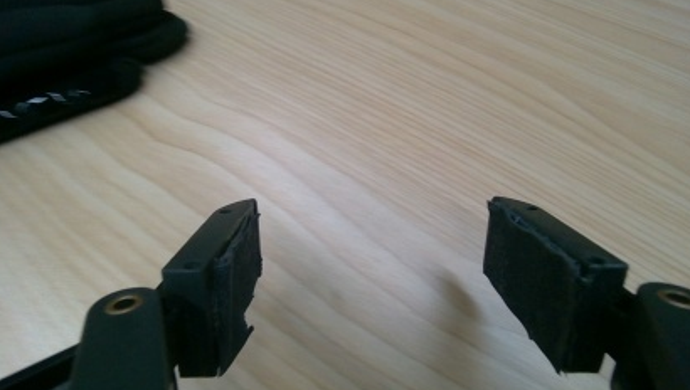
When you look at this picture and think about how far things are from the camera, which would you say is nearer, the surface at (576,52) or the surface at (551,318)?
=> surface at (551,318)
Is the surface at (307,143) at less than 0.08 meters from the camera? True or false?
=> false
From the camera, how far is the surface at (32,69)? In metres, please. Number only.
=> 0.140
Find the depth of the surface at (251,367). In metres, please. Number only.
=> 0.102
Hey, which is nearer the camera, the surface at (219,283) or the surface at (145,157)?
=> surface at (219,283)
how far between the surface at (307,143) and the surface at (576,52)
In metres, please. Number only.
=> 0.140
